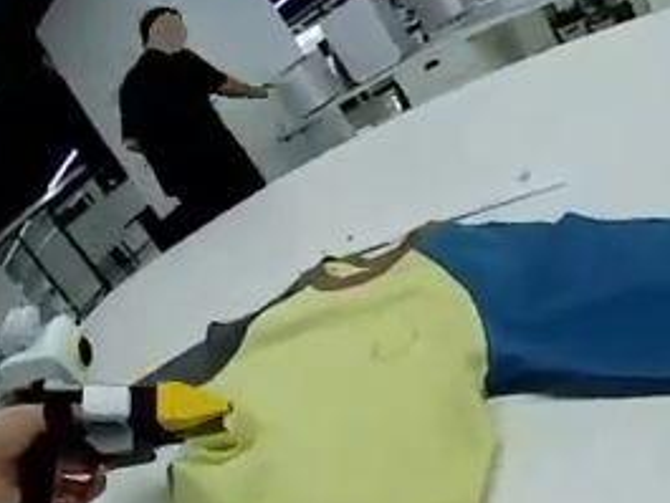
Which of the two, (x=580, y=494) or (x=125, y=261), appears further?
(x=125, y=261)

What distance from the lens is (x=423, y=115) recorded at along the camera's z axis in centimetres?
95.4

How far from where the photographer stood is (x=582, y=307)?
0.802 ft

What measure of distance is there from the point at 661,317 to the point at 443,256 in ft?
0.60

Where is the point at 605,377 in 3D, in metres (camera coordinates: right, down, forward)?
(0.112, 0.052, 0.196)

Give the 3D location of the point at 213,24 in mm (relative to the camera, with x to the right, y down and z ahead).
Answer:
(-803, -1399, 3035)

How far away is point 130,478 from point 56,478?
13.0 cm

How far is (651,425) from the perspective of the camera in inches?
6.53

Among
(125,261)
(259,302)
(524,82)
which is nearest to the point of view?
(259,302)

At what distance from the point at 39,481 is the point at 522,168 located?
18.38 inches

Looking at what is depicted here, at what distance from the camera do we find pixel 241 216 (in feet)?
4.03

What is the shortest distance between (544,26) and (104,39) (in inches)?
142.80

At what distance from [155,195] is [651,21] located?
3200 mm

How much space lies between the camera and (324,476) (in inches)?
10.14

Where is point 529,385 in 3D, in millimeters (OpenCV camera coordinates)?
(89, 62, 228)

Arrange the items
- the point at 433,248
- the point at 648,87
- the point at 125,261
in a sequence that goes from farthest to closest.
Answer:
the point at 125,261, the point at 648,87, the point at 433,248

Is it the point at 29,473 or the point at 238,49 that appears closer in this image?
the point at 29,473

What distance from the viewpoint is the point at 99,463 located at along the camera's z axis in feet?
1.05

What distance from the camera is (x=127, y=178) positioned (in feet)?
11.62

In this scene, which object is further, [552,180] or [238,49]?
[238,49]

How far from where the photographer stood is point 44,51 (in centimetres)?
325.1

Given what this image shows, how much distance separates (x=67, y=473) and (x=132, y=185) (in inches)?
148.53

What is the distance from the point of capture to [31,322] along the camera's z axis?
13.79 inches
